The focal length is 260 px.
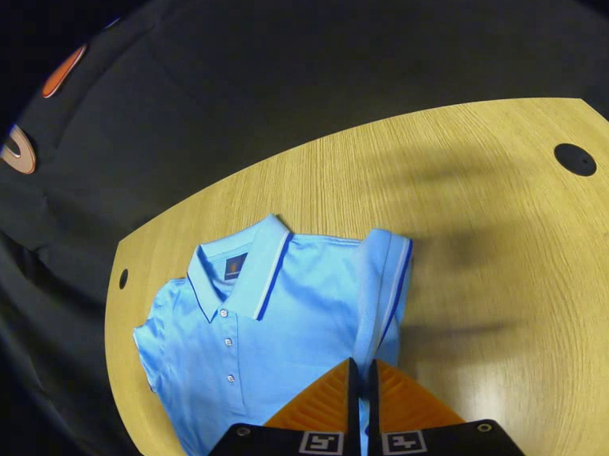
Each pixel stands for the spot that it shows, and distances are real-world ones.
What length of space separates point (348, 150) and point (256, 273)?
18.4 cm

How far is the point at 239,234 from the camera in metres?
0.297

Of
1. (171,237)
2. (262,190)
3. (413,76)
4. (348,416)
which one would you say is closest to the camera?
(348,416)

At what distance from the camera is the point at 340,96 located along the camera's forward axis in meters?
0.253

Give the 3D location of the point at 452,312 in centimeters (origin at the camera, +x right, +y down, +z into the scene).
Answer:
(10.7, 7.0, 15.7)

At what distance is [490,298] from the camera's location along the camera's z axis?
0.146 meters

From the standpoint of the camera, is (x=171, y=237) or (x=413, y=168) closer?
(x=413, y=168)

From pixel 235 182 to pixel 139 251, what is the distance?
0.969 feet

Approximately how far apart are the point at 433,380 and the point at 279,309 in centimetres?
15.1

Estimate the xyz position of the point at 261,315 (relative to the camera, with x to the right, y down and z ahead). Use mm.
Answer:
(-44, 93, 232)

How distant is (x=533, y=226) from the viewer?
0.149 m

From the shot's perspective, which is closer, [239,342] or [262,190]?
[239,342]

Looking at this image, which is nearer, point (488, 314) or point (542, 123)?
point (488, 314)

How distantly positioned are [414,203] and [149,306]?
0.428 m

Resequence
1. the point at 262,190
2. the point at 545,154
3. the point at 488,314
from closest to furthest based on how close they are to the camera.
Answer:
the point at 488,314 < the point at 545,154 < the point at 262,190

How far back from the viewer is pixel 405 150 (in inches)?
9.77

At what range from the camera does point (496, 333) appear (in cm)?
13.1

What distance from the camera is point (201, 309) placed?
10.89 inches

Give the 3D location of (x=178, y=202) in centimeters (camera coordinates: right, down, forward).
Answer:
(-23.8, -5.9, 43.9)

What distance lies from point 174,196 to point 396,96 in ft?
1.284

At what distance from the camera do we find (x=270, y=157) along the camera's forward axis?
0.354 meters

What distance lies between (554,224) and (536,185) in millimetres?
47

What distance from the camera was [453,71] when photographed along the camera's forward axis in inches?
7.72
